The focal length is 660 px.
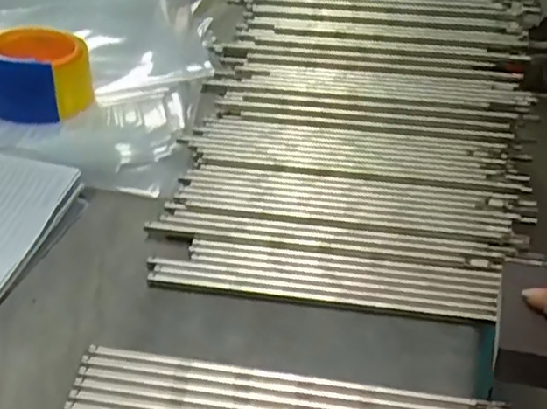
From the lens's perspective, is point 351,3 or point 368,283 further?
point 351,3

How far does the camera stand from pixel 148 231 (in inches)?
18.66

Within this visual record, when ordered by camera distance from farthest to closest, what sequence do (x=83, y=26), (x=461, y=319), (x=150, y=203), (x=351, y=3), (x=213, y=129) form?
(x=83, y=26) → (x=351, y=3) → (x=213, y=129) → (x=150, y=203) → (x=461, y=319)

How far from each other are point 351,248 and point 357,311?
5.2cm

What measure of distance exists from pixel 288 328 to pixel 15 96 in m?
0.348

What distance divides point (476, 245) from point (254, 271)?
153 millimetres

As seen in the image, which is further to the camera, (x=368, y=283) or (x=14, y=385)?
(x=368, y=283)

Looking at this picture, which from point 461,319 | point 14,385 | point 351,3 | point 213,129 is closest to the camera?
point 14,385

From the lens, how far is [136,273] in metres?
0.446

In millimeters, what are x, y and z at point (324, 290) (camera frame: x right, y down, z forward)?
(33, 56, 425)

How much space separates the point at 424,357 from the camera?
1.253 feet

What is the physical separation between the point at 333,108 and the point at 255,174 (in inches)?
3.83

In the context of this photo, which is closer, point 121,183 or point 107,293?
point 107,293

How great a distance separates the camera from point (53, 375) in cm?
37.4

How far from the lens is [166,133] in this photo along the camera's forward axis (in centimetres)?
58.7

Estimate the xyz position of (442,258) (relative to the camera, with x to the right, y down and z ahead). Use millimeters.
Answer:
(114, 36, 441)

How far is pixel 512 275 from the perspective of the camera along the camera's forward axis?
14.55 inches

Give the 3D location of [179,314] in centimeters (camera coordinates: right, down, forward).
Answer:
(-5.9, 7.0, 41.6)

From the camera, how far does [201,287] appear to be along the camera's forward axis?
0.433m

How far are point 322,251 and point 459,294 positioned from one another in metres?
0.095

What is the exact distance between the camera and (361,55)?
594mm

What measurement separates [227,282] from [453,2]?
14.98 inches

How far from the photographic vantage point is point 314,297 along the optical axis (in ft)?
1.386
